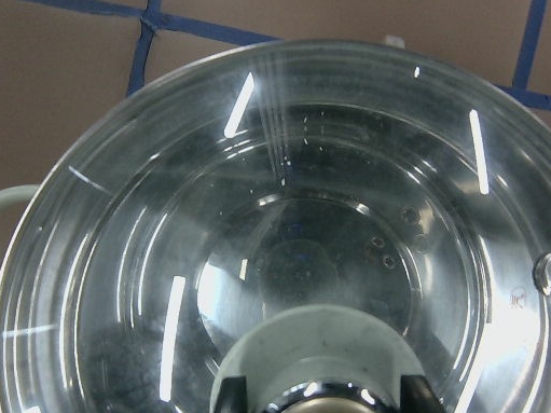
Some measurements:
1. Need depth of the spot at pixel 208,84 from the camera.
Around 7.4 inches.
2. how far between the spot at pixel 39,236 and the spot at pixel 348,25
I get 9.2 inches.
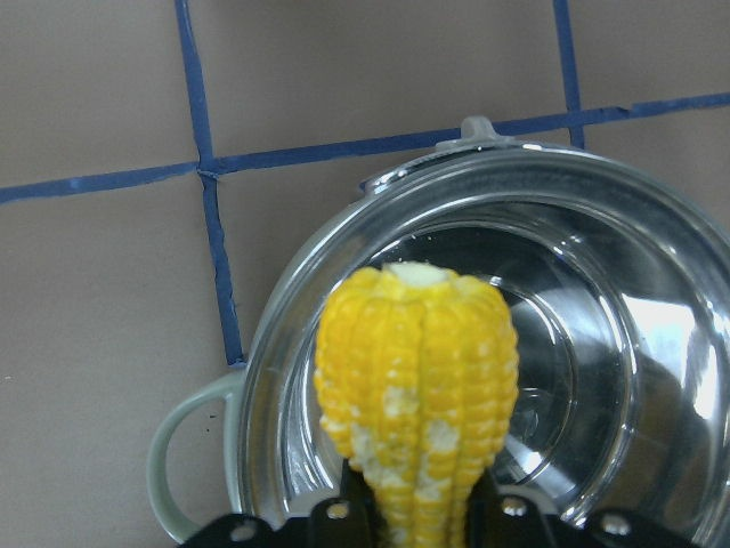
3. Need depth of the spot at pixel 234,170 from the camera.
Around 13.0 inches.
4. how far between the spot at pixel 234,170 and the spot at pixel 49,202
I get 4.4 inches.
